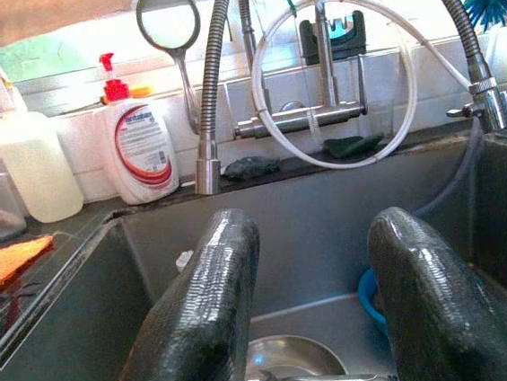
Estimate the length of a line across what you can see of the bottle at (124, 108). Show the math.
Actual size ≈ 18.7 cm
Opposite edges: (109, 53), (151, 200)
Apparent size = √((151 - 109)² + (200 - 53)²) = 153 px
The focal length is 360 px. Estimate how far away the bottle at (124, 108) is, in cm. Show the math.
Depth = focal length · actual size / apparent size = 360 · 18.7 / 153 = 44.0 cm
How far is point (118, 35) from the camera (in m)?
0.535
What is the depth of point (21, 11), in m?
0.436
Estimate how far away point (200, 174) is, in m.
0.326
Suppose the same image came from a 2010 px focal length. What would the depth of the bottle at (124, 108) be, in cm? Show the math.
Depth = focal length · actual size / apparent size = 2010 · 18.7 / 153 = 245.7 cm
